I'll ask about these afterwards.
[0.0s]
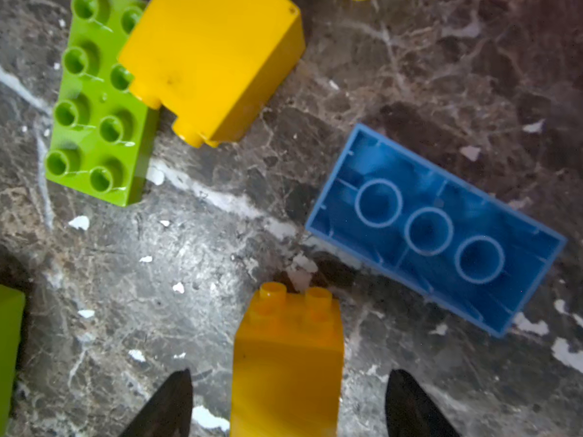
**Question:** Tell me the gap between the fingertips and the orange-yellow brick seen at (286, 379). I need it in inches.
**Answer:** 0.1

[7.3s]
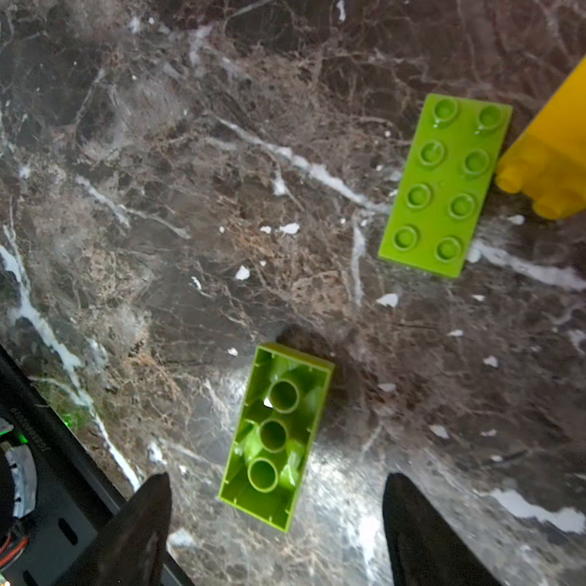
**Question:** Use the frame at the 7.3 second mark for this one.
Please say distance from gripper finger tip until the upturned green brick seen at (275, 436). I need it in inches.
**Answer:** 1.7

